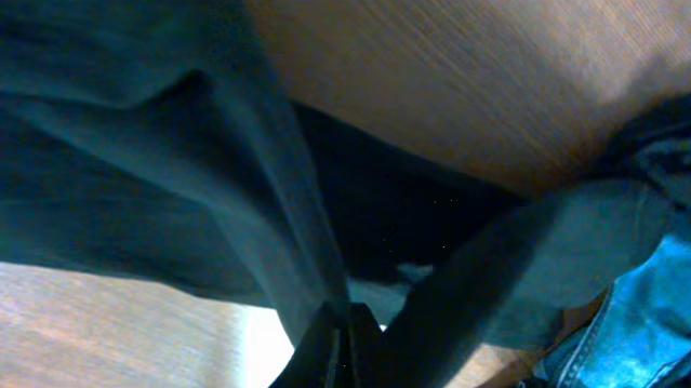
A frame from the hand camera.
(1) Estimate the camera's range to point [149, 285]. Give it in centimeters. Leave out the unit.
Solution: 27.3
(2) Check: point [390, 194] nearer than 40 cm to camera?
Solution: Yep
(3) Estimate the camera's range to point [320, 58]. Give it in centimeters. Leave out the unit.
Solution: 23.0
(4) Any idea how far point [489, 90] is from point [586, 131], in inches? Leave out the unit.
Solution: 3.8
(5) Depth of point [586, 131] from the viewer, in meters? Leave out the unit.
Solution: 0.281
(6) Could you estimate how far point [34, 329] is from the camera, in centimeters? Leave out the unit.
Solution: 27.1
